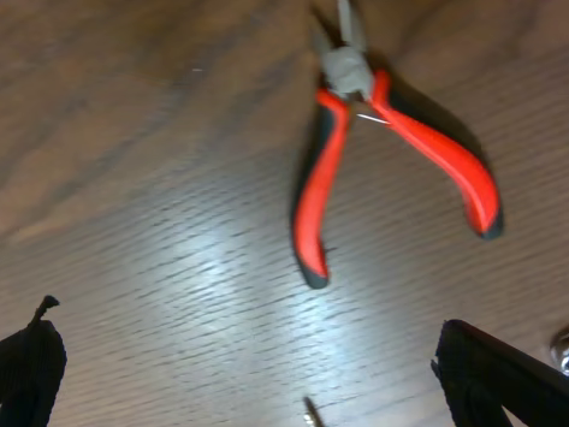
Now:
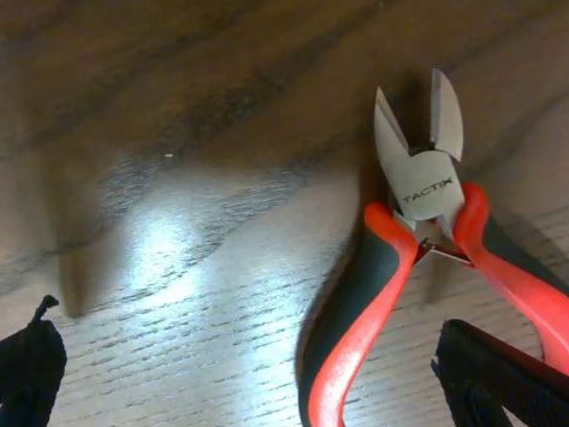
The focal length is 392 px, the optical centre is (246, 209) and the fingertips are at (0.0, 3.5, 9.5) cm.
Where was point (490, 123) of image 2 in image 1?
[388, 31]
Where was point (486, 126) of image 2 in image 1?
[386, 33]
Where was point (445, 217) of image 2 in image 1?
[364, 90]
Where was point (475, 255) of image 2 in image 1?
[387, 113]
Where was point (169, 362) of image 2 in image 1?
[203, 220]
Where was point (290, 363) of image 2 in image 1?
[284, 220]
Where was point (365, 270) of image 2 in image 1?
[320, 133]
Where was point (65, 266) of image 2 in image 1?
[135, 152]
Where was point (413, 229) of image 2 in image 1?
[344, 99]
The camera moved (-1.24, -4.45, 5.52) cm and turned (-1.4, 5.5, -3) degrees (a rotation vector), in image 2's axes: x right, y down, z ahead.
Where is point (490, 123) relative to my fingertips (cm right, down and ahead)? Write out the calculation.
Same point in image 1: (388, 31)
Lens distortion: small
With the camera's turn undone = (388, 31) rotated by (1.4, -5.5, 3) degrees = (357, 32)
Parallax in x = 357 − 490 = -133 px
Pixels from centre = 357 − 246 = 111 px
Depth = (focal length × move right − pixels from centre × move ahead) ÷ parallax = (392 × (-1.24) − 111 × 5.52) ÷ (-133) = (-486.08 − 612.72) ÷ (-133) = -1098.8 ÷ (-133) = 8.3 cm
Right of the camera = (x − centre x) × depth ÷ focal length = (490 − 246) × 8.3 ÷ 392 = 5.2 cm
Down from the camera = (y − centre y) × depth ÷ focal length = (123 − 209) × 8.3 ÷ 392 = -1.8 cm
Offset = (right, down, depth) − fingertips = (5.2, -1.8, 8.3) − (0.0, 3.5, 9.5) = (5.2, -5.3, -1.2) cm
Between the fingers? no
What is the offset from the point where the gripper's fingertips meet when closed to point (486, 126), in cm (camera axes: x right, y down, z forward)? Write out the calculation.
Same point in image 1: (386, 33)
Lens distortion: small
With the camera's turn undone = (386, 33) rotated by (1.4, -5.5, 3) degrees = (355, 33)
Parallax in x = 355 − 486 = -131 px
Pixels from centre = 355 − 246 = 109 px
Depth = (focal length × move right − pixels from centre × move ahead) ÷ parallax = (392 × (-1.24) − 109 × 5.52) ÷ (-131) = (-486.08 − 601.68) ÷ (-131) = -1087.76 ÷ (-131) = 8.3 cm
Right of the camera = (x − centre x) × depth ÷ focal length = (486 − 246) × 8.3 ÷ 392 = 5.1 cm
Down from the camera = (y − centre y) × depth ÷ focal length = (126 − 209) × 8.3 ÷ 392 = -1.8 cm
Offset = (right, down, depth) − fingertips = (5.1, -1.8, 8.3) − (0.0, 3.5, 9.5) = (5.1, -5.3, -1.2) cm
Between the fingers? no
